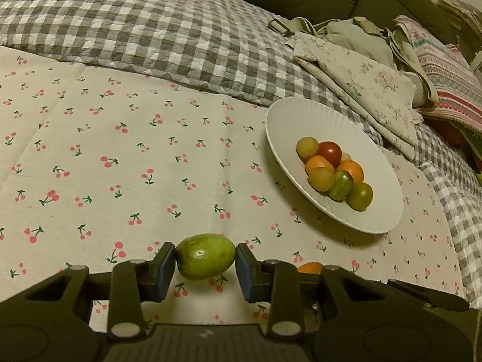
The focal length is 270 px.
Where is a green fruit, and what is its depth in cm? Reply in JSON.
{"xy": [206, 255], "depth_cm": 14.5}
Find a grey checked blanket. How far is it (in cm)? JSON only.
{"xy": [140, 21], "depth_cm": 32.9}
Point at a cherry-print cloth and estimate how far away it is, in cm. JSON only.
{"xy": [47, 165], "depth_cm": 22.2}
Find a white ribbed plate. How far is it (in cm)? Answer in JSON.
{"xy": [293, 119], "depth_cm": 33.7}
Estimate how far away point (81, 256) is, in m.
0.19
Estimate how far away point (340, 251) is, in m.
0.26
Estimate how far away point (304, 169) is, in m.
0.30
